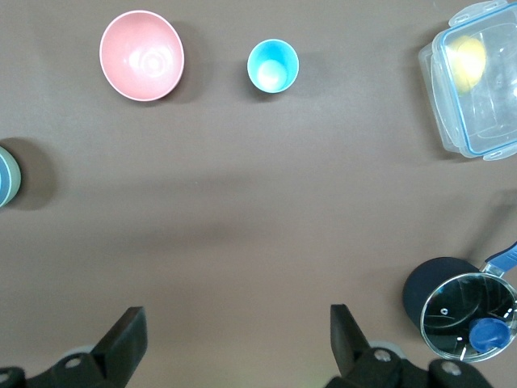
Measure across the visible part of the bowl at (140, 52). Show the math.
Real size ≈ 13.8 cm
Opposite edges: (99, 55), (183, 55)
Apparent size = 183 − 99 = 84 px
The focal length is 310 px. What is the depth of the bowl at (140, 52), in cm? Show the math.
Distance from the camera = focal length × real size / apparent size = 310 × 13.8 / 84 = 50.9 cm
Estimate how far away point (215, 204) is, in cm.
59.7
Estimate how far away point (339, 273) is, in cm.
62.1
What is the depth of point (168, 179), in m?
0.588
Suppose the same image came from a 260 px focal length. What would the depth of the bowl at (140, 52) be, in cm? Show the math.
Distance from the camera = focal length × real size / apparent size = 260 × 13.8 / 84 = 42.7 cm
